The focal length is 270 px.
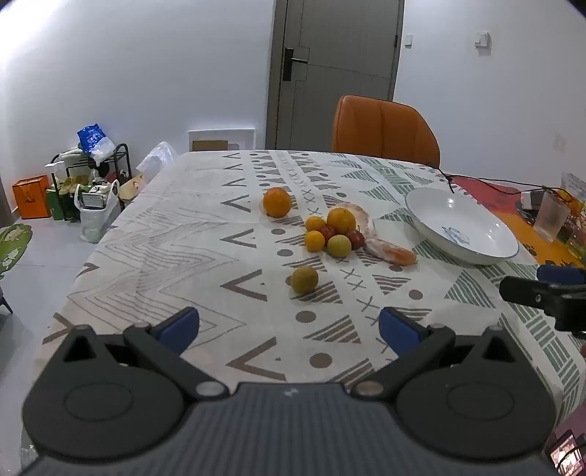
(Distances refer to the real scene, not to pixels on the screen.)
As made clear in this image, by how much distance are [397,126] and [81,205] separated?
6.009 ft

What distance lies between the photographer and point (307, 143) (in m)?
1.808

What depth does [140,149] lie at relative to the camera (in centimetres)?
163.0

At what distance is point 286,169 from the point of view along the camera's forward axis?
54.0cm

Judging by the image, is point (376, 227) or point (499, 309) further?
point (376, 227)

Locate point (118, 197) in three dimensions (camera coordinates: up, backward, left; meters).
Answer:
(0.296, -1.466, 1.094)

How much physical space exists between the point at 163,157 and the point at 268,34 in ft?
3.405

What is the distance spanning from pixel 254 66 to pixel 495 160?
1.476 meters

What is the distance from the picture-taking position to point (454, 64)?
1000 mm

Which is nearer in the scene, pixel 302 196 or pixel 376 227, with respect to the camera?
pixel 376 227

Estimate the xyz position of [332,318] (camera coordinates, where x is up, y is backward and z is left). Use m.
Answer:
(-0.067, -0.240, -0.038)

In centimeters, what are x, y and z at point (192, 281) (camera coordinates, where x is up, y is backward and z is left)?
(-3.7, -26.0, 9.8)

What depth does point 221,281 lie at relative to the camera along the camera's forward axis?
0.871 feet

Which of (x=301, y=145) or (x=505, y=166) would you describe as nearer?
(x=505, y=166)

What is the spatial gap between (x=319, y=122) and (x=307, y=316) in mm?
1755

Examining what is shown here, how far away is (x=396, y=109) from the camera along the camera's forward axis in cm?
91.4

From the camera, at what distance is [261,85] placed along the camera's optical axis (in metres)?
1.541

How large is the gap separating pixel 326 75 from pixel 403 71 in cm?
55.2

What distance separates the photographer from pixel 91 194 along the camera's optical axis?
1.339 meters

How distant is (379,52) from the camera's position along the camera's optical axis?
1.473 meters

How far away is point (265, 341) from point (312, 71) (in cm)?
179.4

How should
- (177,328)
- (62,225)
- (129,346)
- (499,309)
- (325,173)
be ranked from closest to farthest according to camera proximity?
(129,346) → (177,328) → (499,309) → (325,173) → (62,225)

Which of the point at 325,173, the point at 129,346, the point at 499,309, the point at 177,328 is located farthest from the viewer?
the point at 325,173
